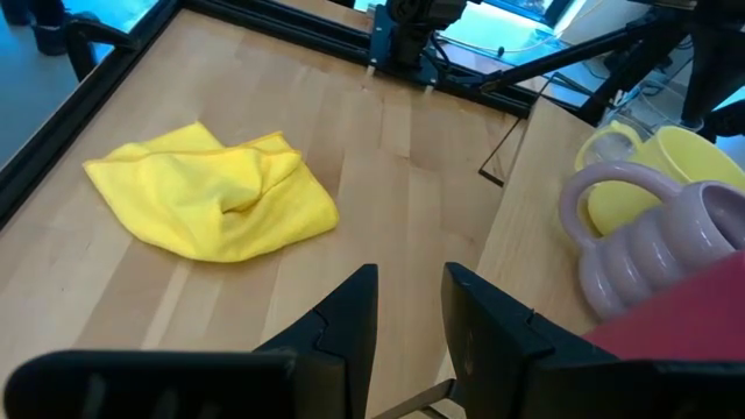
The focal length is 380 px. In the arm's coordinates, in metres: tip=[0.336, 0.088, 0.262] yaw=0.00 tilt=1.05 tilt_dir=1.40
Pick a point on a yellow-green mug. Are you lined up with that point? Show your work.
Yellow-green mug: pixel (689, 161)
Where the gripper would land if it went straight down: below the picture
Error right in the picture ≈ 0.290 m
Error up in the picture ≈ 0.186 m
Picture right, in the arm's axes = (cos(yaw), sin(yaw)) = (cos(0.00), sin(0.00)) = (1.000, 0.000)
Picture up, in the arm's axes = (-sin(yaw), cos(yaw)) = (0.000, 1.000)
Move = error right × picture right + error up × picture up = 0.290 × (1.000, 0.000) + 0.186 × (0.000, 1.000) = (0.290, 0.186) m
Goal = tip + move = (0.336, 0.088) + (0.290, 0.186) = (0.626, 0.274) m
Distance to move = √(0.290² + 0.186²) = 0.345 m
Lined up (within 0.02 m)? 0.345 ≥ 0.02, so no
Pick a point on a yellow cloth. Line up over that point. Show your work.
Yellow cloth: pixel (218, 203)
Where the gripper would land if it went straight down: below the picture
Error right in the picture ≈ -0.101 m
Error up in the picture ≈ 0.168 m
Picture right, in the arm's axes = (cos(yaw), sin(yaw)) = (cos(0.00), sin(0.00)) = (1.000, 0.000)
Picture up, in the arm's axes = (-sin(yaw), cos(yaw)) = (0.000, 1.000)
Move = error right × picture right + error up × picture up = -0.101 × (1.000, 0.000) + 0.168 × (0.000, 1.000) = (-0.101, 0.168) m
Goal = tip + move = (0.336, 0.088) + (-0.101, 0.168) = (0.235, 0.256) m
Distance to move = √((-0.101)² + 0.168²) = 0.196 m
Lined up already (within 0.02 m)? 0.196 ≥ 0.02, so no
